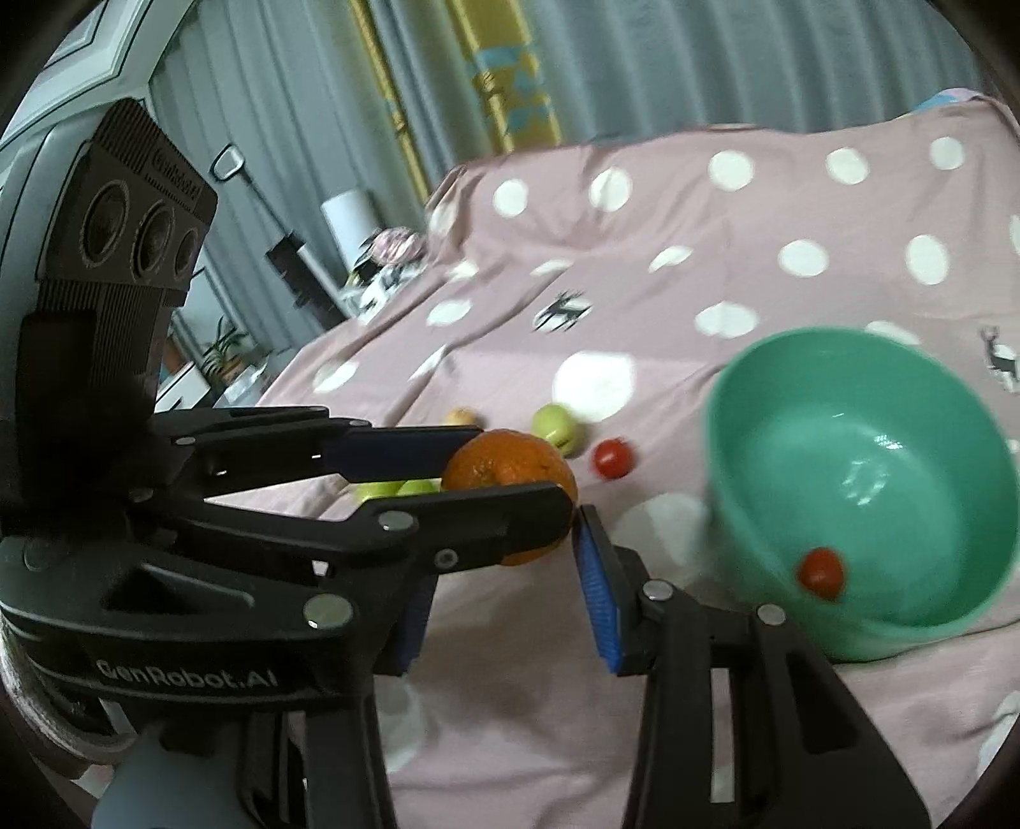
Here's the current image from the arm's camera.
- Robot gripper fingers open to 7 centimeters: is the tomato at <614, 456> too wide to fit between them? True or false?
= false
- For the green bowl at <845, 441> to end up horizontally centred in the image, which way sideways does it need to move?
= left
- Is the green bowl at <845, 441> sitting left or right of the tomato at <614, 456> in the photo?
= right
